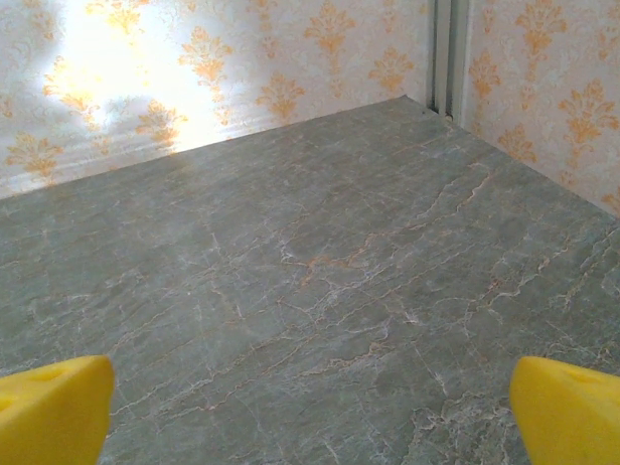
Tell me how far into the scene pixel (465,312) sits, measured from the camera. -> About 22.4cm.
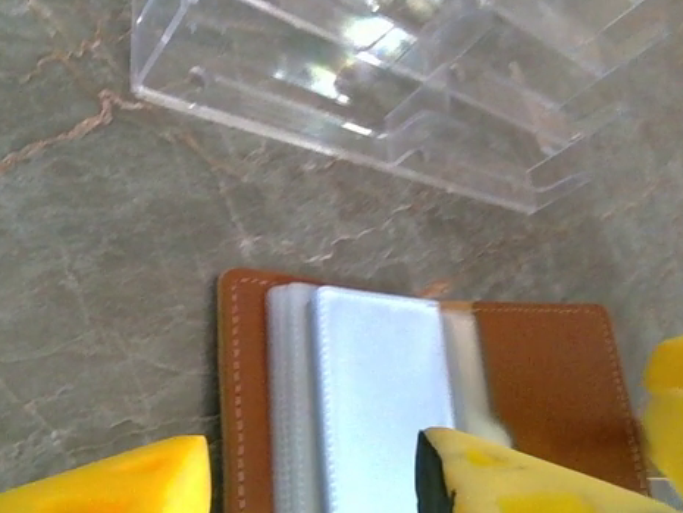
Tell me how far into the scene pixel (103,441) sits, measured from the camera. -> About 12.5cm.
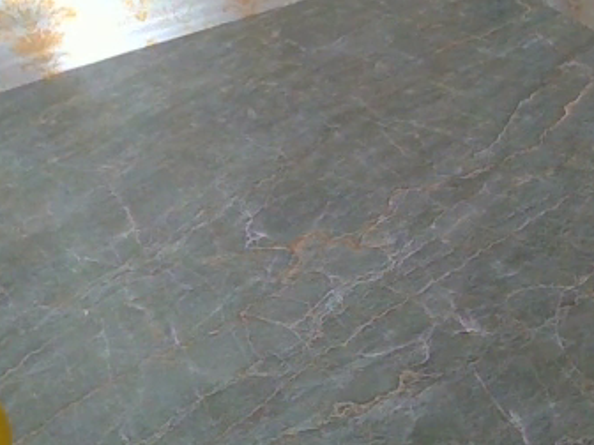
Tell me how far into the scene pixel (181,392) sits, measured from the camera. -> About 24.0cm.
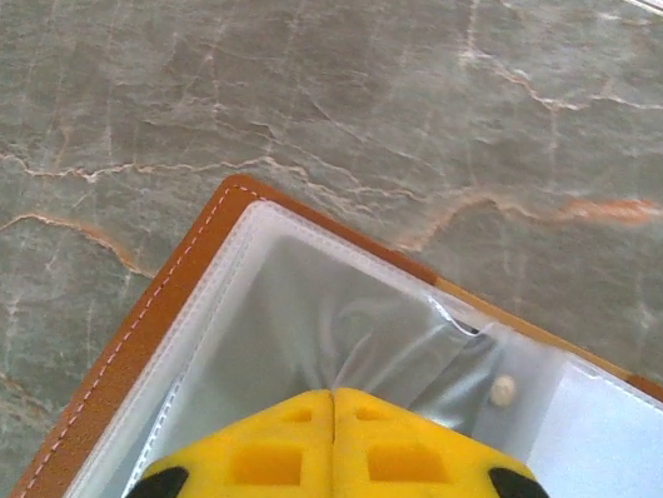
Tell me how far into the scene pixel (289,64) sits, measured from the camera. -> About 13.7cm.
